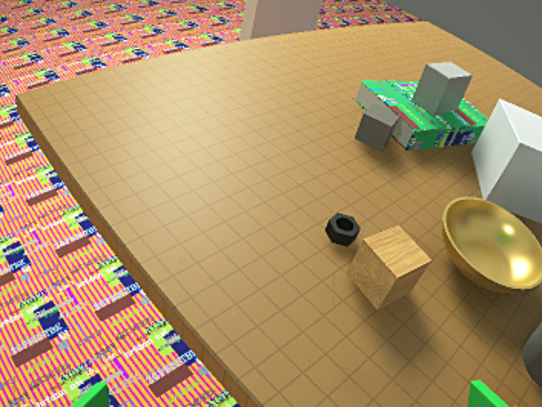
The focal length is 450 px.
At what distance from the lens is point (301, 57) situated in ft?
2.24

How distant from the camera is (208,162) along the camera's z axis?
0.44 metres

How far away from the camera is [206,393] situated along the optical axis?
1162 mm

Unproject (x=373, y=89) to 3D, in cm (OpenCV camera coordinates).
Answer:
(13.7, -15.3, 57.3)

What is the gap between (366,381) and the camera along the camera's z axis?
290mm

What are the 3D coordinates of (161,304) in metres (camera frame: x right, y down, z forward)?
(-0.082, 0.076, 0.323)

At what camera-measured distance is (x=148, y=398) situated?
111.5cm

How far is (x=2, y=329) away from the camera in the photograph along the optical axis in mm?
1153

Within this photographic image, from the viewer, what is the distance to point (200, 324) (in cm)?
30.1

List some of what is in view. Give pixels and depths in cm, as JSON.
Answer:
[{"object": "cube", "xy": [376, 126], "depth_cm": 50.3}, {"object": "box", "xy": [524, 163], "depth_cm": 44.0}, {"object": "nut", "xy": [346, 225], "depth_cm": 39.8}, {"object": "block", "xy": [387, 266], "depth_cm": 32.0}, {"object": "bowl", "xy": [492, 246], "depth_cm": 42.2}]

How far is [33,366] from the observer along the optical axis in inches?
43.19
